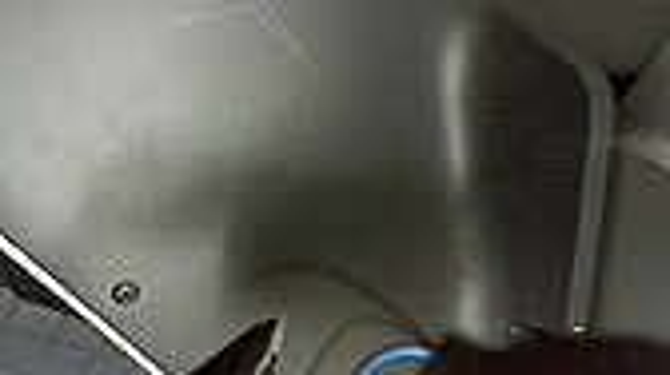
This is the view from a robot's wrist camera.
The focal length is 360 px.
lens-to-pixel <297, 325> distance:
0.157m
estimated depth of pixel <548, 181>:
0.144m
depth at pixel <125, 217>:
0.133m
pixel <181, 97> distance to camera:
0.134m
